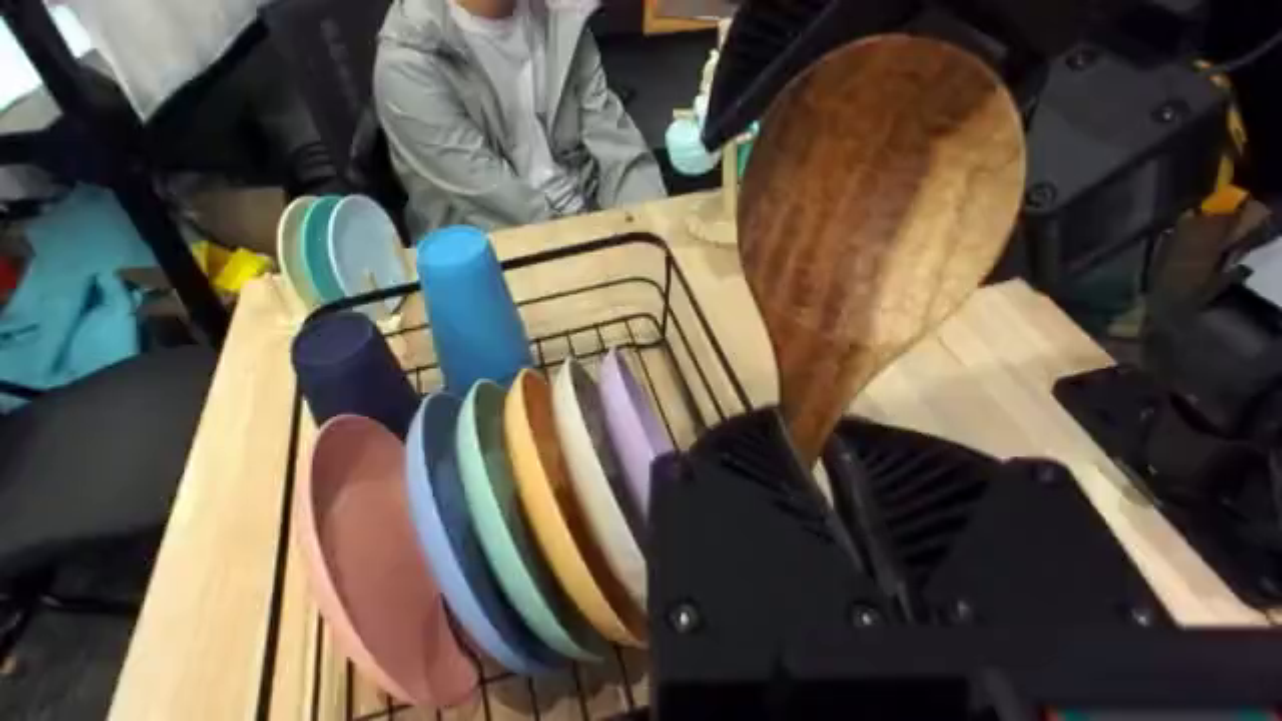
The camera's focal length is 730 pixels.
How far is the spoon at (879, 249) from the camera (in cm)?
17.8
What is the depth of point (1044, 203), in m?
0.184
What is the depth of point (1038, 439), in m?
0.543
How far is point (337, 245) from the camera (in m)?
0.653
